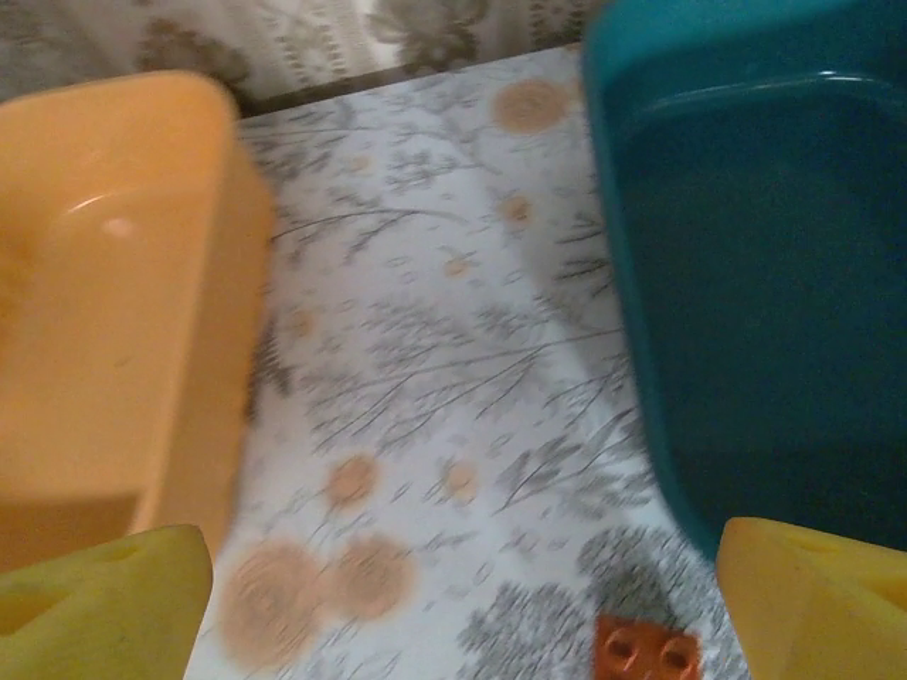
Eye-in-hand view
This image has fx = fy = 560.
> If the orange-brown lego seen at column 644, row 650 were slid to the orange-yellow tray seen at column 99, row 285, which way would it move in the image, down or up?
up
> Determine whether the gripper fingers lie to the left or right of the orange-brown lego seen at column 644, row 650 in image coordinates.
left
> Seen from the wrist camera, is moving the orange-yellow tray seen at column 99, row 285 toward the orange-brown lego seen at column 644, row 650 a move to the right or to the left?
right
